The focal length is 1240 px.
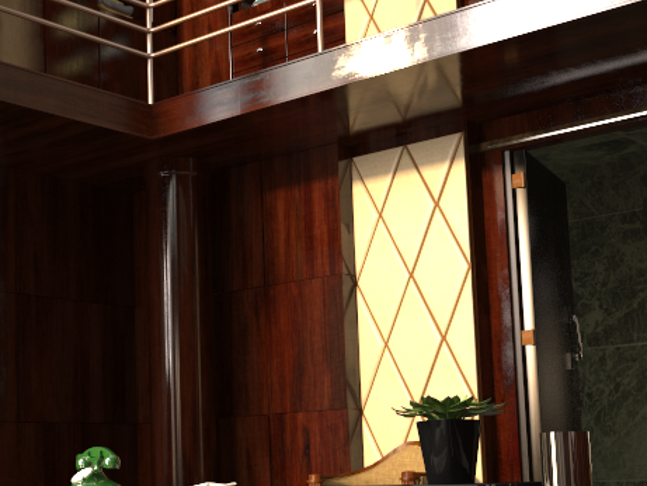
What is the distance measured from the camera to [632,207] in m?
6.67

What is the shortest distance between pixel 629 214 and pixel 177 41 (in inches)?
101

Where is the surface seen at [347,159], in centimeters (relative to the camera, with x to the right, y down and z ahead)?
(11, -38, 580)

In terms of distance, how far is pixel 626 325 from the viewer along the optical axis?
21.6 ft

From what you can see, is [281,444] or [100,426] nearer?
[281,444]

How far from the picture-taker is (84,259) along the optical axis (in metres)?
6.20

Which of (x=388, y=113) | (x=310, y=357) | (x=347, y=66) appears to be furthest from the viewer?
(x=310, y=357)

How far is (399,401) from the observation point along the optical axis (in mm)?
5477

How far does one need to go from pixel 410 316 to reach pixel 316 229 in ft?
2.05

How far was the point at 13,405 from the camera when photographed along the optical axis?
570 cm

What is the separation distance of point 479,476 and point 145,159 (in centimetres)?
214

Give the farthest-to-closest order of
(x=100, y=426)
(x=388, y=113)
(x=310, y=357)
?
(x=100, y=426) → (x=310, y=357) → (x=388, y=113)

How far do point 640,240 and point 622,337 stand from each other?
1.68 ft

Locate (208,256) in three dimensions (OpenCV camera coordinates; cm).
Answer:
(-55, 6, 592)

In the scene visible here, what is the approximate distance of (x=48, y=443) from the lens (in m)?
5.84

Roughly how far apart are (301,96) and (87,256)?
173 cm

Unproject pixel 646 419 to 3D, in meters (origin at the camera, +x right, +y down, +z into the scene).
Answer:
(1.65, 0.90, 6.46)

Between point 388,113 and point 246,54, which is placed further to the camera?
point 246,54

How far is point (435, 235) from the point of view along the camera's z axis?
5474 mm

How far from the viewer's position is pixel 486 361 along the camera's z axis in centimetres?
534

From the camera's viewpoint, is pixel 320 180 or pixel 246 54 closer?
pixel 320 180

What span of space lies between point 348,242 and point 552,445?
332 cm

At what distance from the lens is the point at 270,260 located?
19.4ft
